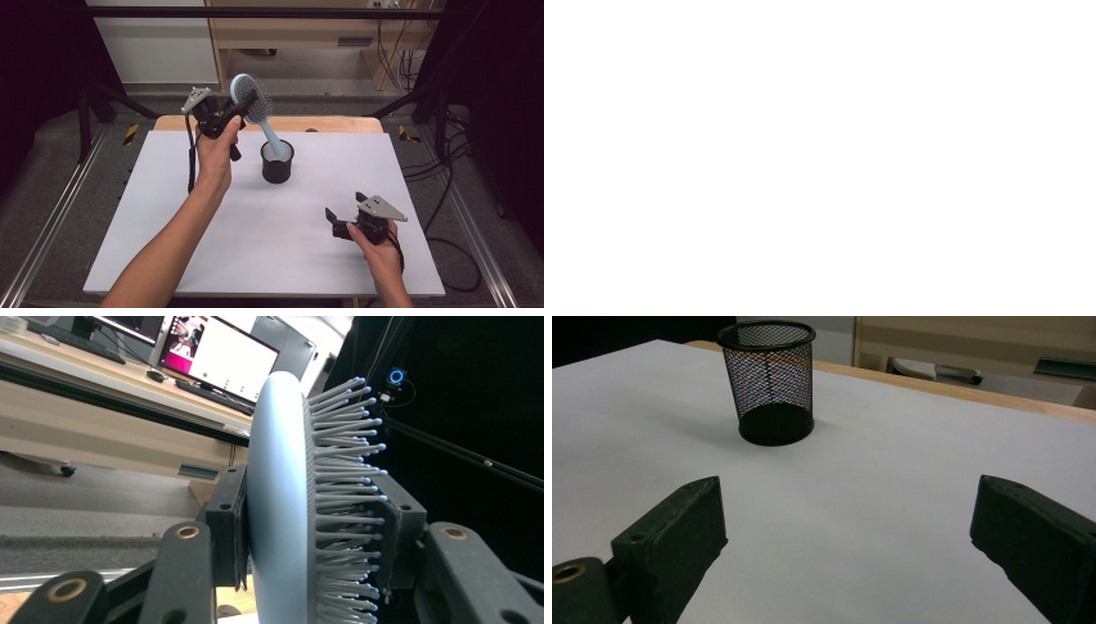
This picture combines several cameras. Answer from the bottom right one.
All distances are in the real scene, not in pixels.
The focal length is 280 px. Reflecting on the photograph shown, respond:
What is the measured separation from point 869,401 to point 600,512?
299mm

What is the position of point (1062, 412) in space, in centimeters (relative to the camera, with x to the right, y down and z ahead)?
(31.9, -7.6, 37.0)

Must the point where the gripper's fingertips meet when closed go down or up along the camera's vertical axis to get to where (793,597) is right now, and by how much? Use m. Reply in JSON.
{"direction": "down", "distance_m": 0.069}

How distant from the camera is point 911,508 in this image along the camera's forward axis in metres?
0.217

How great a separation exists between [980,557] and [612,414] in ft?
1.347

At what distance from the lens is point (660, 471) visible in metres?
0.252

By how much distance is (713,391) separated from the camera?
38.6 centimetres

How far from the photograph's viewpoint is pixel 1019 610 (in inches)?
6.18

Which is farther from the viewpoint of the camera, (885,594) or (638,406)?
(638,406)

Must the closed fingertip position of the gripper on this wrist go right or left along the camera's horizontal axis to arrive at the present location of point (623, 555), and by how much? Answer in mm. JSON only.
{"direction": "left", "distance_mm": 51}

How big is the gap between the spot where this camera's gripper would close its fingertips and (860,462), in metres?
0.152

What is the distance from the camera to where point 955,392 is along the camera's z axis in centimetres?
41.9

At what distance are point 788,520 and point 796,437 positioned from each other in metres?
0.106

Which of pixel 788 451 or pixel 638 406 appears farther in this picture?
pixel 638 406

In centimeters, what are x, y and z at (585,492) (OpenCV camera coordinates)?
(-19.9, 1.9, 23.2)

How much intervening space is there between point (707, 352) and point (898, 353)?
1119 mm

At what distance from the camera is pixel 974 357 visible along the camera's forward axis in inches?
48.84

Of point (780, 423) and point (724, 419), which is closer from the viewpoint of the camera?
point (780, 423)

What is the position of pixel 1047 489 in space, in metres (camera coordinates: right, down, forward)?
(0.187, 0.017, 0.231)

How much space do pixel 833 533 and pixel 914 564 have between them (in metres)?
0.057

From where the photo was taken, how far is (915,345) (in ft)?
4.364

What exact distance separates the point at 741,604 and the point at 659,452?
0.188 meters

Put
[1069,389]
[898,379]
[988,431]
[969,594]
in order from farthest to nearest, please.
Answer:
[1069,389], [898,379], [988,431], [969,594]

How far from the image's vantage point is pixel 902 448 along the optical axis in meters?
0.279

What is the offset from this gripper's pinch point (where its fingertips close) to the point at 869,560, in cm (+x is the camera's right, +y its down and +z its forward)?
(2.1, 5.3, 7.0)

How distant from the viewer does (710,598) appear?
16.3cm

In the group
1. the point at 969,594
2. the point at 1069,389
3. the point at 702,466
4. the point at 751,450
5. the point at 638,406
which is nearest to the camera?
the point at 969,594
